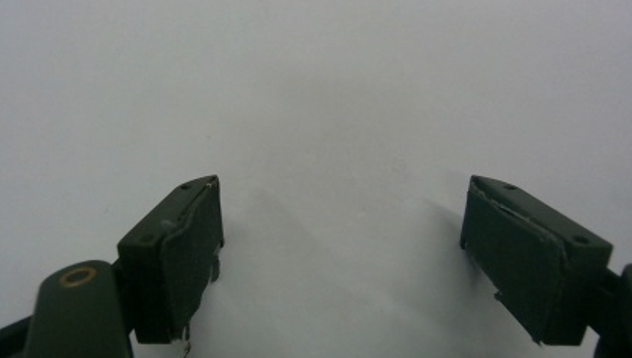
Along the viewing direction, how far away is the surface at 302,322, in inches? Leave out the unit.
4
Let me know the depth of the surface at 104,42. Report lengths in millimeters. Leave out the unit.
153
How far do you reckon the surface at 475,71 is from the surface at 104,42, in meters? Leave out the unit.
0.17
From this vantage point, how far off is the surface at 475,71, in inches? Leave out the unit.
6
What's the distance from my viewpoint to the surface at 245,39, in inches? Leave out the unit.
6
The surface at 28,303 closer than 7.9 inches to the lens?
yep
